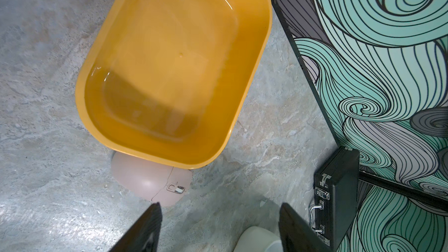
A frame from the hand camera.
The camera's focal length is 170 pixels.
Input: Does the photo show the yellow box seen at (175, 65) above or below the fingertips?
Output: above
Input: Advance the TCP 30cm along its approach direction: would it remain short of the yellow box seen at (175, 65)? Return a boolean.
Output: false
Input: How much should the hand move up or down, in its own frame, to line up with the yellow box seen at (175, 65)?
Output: up 4.1cm
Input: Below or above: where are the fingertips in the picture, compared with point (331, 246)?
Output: above
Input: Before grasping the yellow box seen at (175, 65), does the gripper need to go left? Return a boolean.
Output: true
